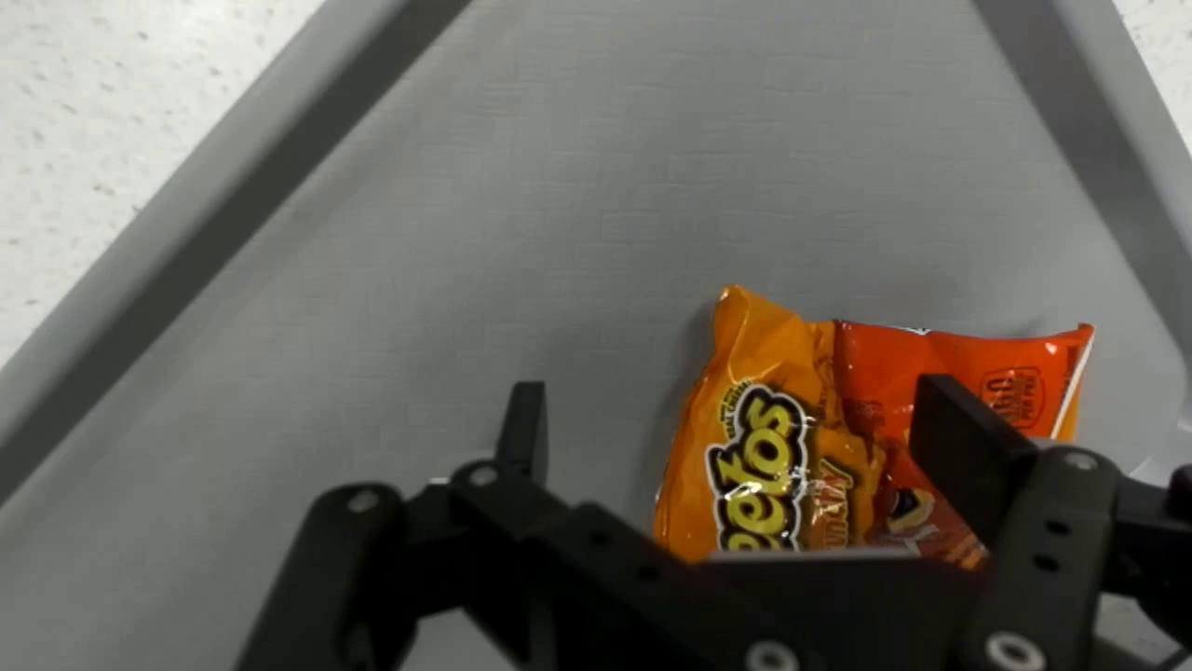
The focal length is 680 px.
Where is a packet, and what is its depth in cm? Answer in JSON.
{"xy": [771, 478], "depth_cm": 18.5}
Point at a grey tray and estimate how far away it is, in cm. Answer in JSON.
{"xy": [627, 152], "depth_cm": 18.2}
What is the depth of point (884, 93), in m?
0.18
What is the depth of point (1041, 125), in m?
0.19
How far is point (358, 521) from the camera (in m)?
0.10
